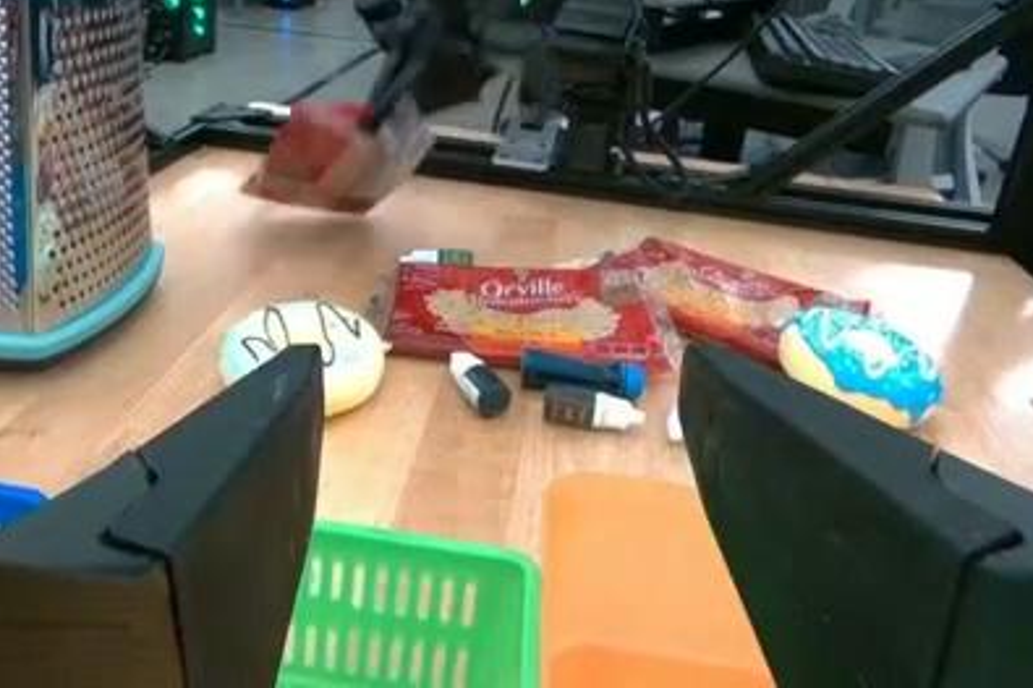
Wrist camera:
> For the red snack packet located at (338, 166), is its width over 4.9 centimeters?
yes
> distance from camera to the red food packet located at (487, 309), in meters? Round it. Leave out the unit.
0.51
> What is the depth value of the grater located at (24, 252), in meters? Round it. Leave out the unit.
0.41
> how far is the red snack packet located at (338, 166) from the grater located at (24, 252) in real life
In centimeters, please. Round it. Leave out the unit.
22
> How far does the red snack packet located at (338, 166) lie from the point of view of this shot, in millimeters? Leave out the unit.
571
